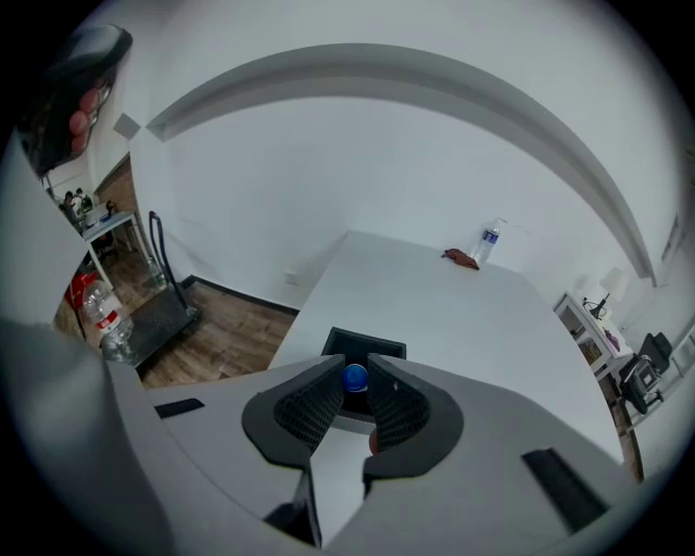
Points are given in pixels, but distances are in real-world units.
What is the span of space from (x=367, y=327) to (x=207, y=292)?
141.7cm

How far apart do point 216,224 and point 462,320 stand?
4.085 ft

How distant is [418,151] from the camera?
0.49 meters

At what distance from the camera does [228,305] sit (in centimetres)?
103.2

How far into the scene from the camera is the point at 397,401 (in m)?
0.07

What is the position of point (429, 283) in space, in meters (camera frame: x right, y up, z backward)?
(0.234, -0.025, -0.449)

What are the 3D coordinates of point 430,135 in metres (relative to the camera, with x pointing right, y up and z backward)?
(0.295, 0.508, -0.448)

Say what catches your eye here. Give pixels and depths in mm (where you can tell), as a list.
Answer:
- blue-topped pen [355,376]: 100 mm
- black square pen holder [364,343]
- water bottle [492,239]

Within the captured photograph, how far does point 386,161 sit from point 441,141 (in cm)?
22.3

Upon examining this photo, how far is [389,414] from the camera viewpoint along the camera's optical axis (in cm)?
7.6

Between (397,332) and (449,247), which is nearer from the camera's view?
(397,332)

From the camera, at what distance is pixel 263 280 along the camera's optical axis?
3.257 feet

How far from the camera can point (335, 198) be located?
649 mm

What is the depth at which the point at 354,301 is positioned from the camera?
350 mm

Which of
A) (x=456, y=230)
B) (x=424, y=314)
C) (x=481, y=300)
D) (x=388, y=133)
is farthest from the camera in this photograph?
(x=456, y=230)

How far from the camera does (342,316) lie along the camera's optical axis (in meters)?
0.31

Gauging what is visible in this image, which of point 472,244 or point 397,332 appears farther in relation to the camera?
point 472,244

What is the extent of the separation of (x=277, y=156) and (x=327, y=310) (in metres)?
0.68
